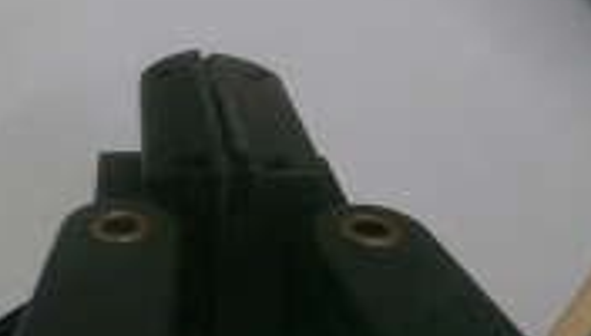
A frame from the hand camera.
(1) Pick the farther one: point (x=549, y=18) or point (x=293, y=283).
Solution: point (x=549, y=18)
(2) Of point (x=243, y=162) and point (x=142, y=38), is the latter farther from the camera?
Solution: yes
(3) Give the 3D distance separating point (x=226, y=327) and point (x=142, y=38).
Solution: 0.114 m
(4) Give me the direct distance from point (x=549, y=18) to point (x=293, y=283).
Solution: 0.181 m
(5) the depth at point (x=226, y=327)?
Solution: 0.090 m
(6) What is the Euclidean distance between point (x=297, y=199) and point (x=115, y=186)?
Solution: 0.023 m
